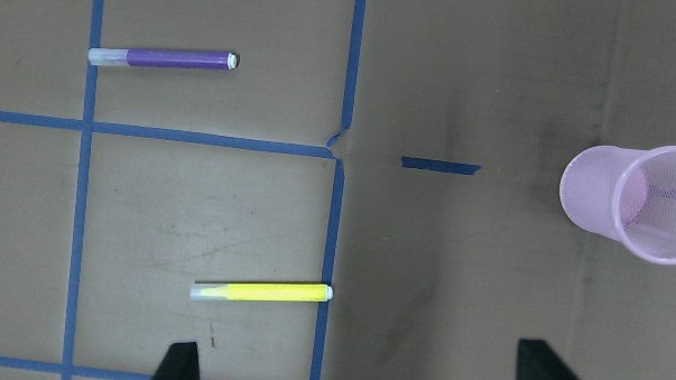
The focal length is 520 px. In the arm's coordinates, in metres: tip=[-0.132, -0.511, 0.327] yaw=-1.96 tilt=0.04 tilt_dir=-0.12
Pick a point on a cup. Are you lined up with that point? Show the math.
Cup: at (617, 192)
Spot straight below the gripper: (337, 197)
Offset right in the picture ≈ 0.207 m
Offset up in the picture ≈ 0.016 m
Picture right, in the arm's axes = (cos(yaw), sin(yaw)) = (cos(-1.96), sin(-1.96)) = (-0.379, -0.925)
Picture up, in the arm's axes = (-sin(yaw), cos(yaw)) = (0.925, -0.379)
Move = offset right × picture right + offset up × picture up = 0.207 × (-0.379, -0.925) + 0.016 × (0.925, -0.379) = (-0.064, -0.198) m
Goal = tip + move = (-0.132, -0.511) + (-0.064, -0.198) = (-0.196, -0.709) m
Distance to move = √((-0.064)² + (-0.198)²) = 0.208 m
Lined up (within 0.02 m)? 0.208 ≥ 0.02, so no
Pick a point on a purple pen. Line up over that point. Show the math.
Purple pen: at (99, 56)
Spot straight below the gripper: (337, 197)
Offset right in the picture ≈ -0.215 m
Offset up in the picture ≈ 0.132 m
Picture right, in the arm's axes = (cos(yaw), sin(yaw)) = (cos(-1.96), sin(-1.96)) = (-0.379, -0.925)
Picture up, in the arm's axes = (-sin(yaw), cos(yaw)) = (0.925, -0.379)
Move = offset right × picture right + offset up × picture up = -0.215 × (-0.379, -0.925) + 0.132 × (0.925, -0.379) = (0.204, 0.149) m
Goal = tip + move = (-0.132, -0.511) + (0.204, 0.149) = (0.072, -0.362) m
Distance to move = √(0.204² + 0.149²) = 0.253 m
Already lined up (within 0.02 m)? 0.253 ≥ 0.02, so no
